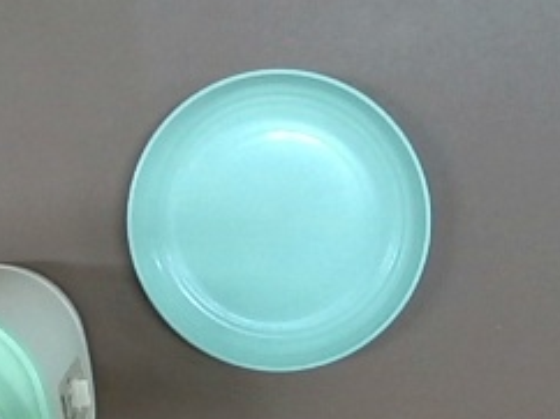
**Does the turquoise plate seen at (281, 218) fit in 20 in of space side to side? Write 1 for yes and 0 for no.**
1

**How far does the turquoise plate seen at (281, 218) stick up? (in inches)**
0.8

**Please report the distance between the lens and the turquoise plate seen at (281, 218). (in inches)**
23.8

